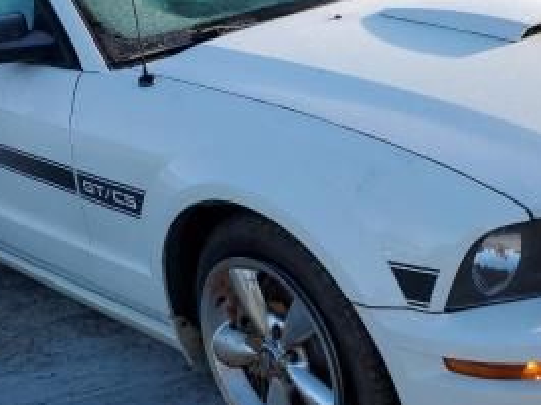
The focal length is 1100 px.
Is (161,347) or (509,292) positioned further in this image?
(161,347)

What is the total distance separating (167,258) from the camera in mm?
3188

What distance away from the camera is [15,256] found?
13.4 feet

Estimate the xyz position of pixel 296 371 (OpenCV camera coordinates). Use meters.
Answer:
(0.07, 0.45, 2.96)

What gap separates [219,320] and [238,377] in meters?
0.18

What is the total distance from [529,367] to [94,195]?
1548 mm

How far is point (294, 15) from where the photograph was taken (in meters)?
3.60

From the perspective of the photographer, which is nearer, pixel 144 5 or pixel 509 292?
pixel 509 292

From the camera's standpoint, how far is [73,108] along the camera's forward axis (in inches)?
135

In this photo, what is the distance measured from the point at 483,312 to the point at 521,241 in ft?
0.59

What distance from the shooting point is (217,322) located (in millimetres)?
3171

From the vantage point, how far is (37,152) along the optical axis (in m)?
3.62

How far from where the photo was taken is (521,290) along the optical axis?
2.46 metres

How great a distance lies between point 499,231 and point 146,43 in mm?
1461

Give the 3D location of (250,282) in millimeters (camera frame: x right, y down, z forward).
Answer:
(-54, 216, 2981)

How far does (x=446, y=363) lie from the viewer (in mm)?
2475

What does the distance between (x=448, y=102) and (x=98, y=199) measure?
3.90 ft

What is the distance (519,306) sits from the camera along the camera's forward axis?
2434 millimetres

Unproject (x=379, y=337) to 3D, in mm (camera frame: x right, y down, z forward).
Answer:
(258, 317, 2583)

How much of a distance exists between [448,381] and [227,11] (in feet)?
5.33
